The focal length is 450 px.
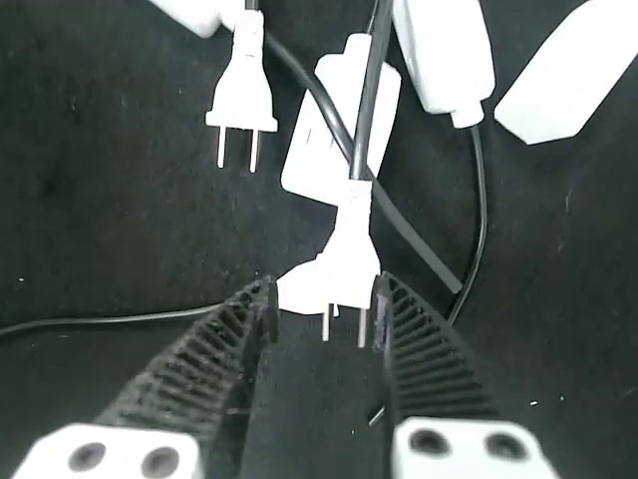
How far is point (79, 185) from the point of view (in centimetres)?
17.6

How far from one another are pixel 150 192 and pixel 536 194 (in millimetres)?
150

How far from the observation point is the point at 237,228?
17.8 cm

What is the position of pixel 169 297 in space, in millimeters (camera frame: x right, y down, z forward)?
(-57, 26, 181)

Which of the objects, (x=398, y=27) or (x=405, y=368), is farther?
(x=398, y=27)

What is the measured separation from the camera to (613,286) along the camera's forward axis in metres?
0.181

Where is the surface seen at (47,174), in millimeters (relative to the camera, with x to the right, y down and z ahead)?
(-102, -22, 175)

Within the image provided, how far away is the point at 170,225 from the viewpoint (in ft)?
0.583

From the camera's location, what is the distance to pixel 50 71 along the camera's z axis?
6.70 inches

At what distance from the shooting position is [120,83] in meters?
0.171

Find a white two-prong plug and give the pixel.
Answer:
[344,267]

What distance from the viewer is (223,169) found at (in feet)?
0.575

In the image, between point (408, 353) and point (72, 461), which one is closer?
point (72, 461)

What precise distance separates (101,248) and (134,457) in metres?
0.124

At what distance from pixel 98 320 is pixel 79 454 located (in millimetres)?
119

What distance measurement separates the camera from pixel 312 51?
0.557 ft

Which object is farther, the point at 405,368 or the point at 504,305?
the point at 504,305

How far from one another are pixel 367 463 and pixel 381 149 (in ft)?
0.426

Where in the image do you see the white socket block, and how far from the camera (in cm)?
(311, 161), 15.6 cm
